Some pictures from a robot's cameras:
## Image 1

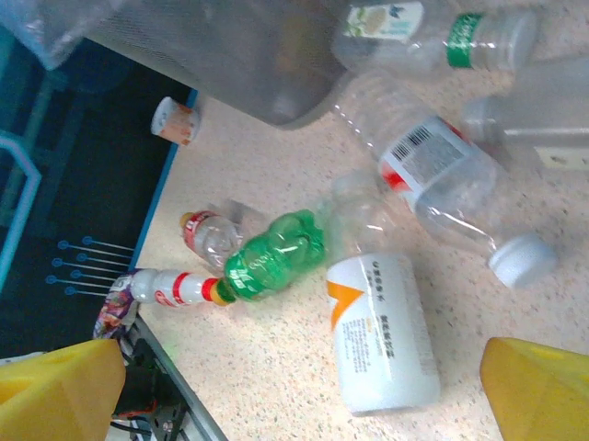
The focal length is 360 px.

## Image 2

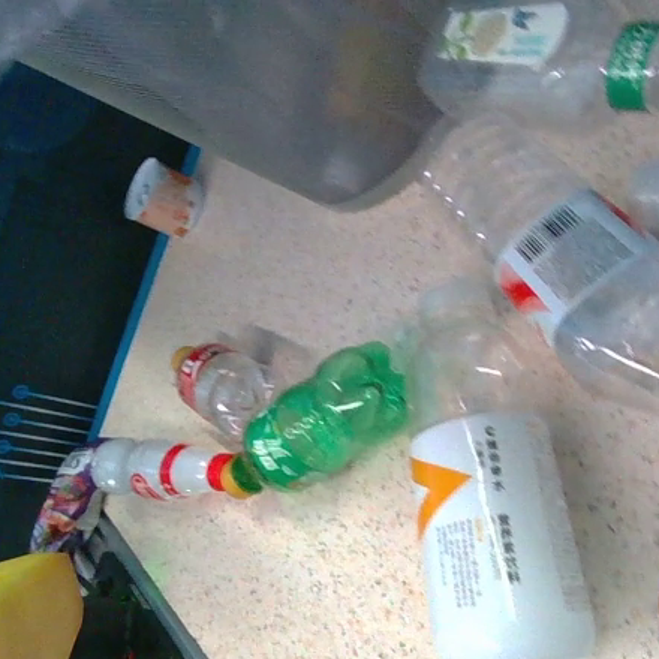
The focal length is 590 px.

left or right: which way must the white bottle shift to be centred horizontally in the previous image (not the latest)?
left
